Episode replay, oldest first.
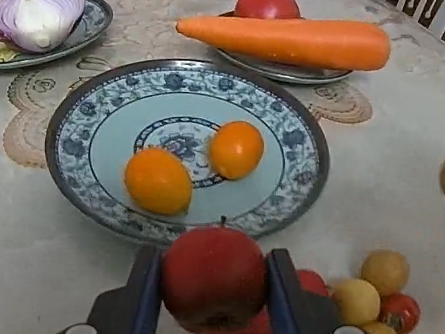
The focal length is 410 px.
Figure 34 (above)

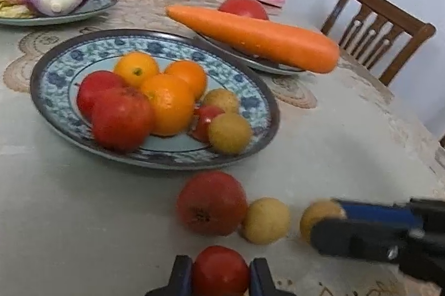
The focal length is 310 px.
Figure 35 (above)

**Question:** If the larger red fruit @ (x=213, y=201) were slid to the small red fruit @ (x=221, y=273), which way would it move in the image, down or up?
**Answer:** down

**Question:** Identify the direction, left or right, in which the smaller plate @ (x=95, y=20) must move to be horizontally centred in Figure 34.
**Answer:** right

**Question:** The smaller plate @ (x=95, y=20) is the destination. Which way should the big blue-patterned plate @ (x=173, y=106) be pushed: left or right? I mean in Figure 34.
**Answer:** left

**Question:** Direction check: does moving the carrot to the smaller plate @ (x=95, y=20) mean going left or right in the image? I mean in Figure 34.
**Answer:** left

